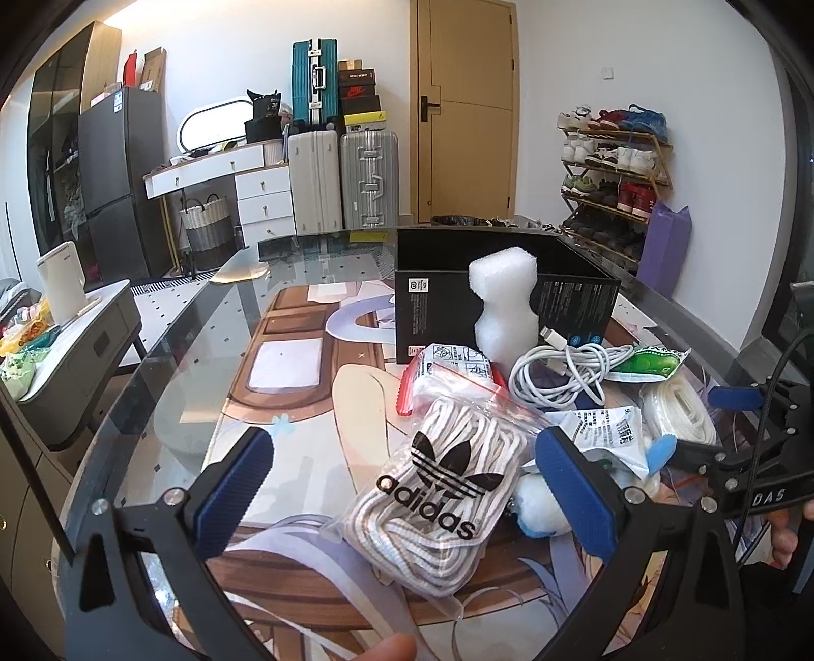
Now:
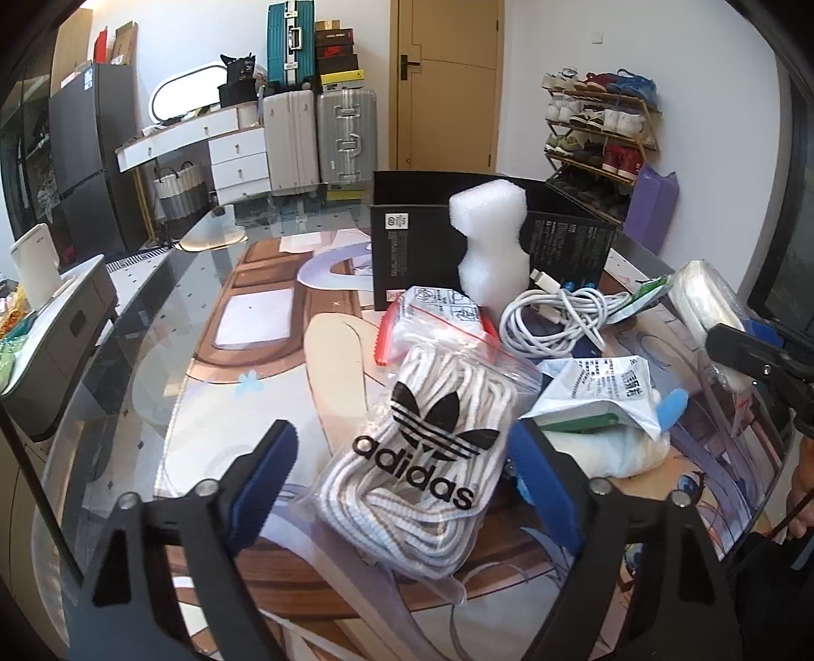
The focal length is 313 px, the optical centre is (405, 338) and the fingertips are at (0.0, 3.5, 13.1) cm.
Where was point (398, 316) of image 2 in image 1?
[418, 370]
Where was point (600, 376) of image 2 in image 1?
[596, 426]
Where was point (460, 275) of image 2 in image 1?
[476, 333]
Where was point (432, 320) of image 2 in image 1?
[449, 374]
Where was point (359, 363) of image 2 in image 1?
[382, 412]
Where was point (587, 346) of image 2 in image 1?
[591, 396]
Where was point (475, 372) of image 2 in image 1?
[488, 423]
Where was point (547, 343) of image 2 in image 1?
[551, 396]
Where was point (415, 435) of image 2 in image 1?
[430, 477]
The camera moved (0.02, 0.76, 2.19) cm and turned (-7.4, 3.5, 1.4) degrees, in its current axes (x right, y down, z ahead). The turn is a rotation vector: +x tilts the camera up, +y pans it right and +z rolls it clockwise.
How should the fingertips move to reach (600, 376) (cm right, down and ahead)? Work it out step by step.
In image 1: (596, 426)
Lens distortion: too large to triangulate
Estimated depth ≈ 14.1 cm
Right of the camera ≈ 10.2 cm
Down from the camera ≈ 2.0 cm
From the fingertips = (right, down, depth) − fingertips = (10.2, 2.0, 14.1) − (0.0, 3.5, 13.1) = (10.2, -1.5, 1.0) cm
Between the fingers? no
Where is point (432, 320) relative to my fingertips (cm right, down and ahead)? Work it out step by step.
In image 1: (449, 374)
Lens distortion: too large to triangulate
Estimated depth ≈ 16.6 cm
Right of the camera = (x − centre x) × depth ÷ focal length = (432 − 405) × 16.6 ÷ 313 = 1.4 cm
Down from the camera = (y − centre y) × depth ÷ focal length = (320 − 338) × 16.6 ÷ 313 = -1.0 cm
From the fingertips = (right, down, depth) − fingertips = (1.4, -1.0, 16.6) − (0.0, 3.5, 13.1) = (1.4, -4.5, 3.5) cm
Between the fingers? no
